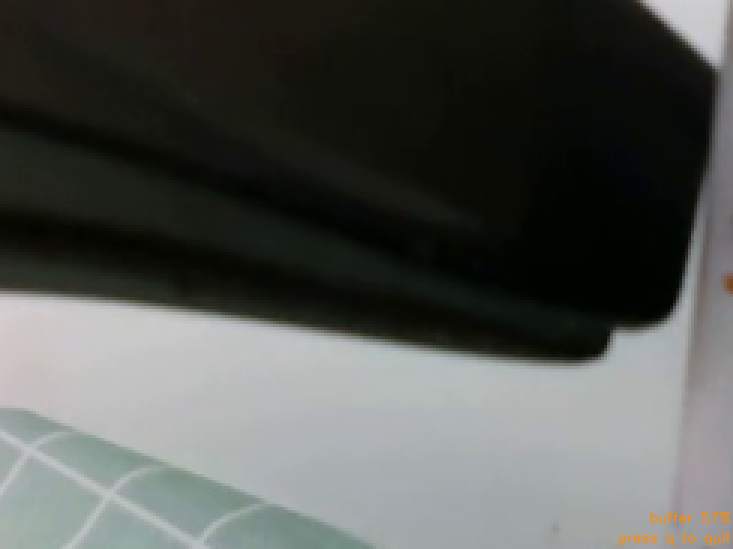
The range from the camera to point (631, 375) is 36.6 cm.
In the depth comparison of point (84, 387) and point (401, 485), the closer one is point (401, 485).
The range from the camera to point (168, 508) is 47.2 cm.
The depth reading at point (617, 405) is 37.2 cm.
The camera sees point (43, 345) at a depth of 53.6 cm.
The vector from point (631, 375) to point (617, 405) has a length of 1.1 cm.
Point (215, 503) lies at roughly 47.1 cm from the camera.
